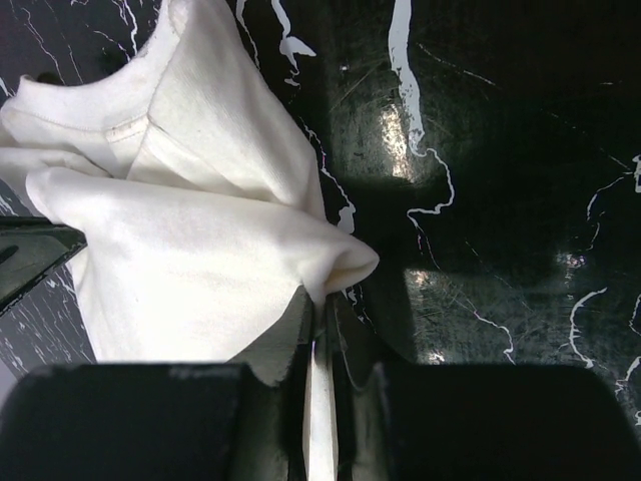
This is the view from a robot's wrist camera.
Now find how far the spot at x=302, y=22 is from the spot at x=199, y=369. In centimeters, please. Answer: Approximately 11.9 cm
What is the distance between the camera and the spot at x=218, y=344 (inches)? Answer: Approximately 7.5 in
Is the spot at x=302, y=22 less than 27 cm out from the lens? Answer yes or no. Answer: Yes
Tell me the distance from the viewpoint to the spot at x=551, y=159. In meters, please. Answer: Approximately 0.105 m
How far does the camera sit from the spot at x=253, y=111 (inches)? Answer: Approximately 5.4 in
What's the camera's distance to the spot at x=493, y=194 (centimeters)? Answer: Approximately 11.7 cm
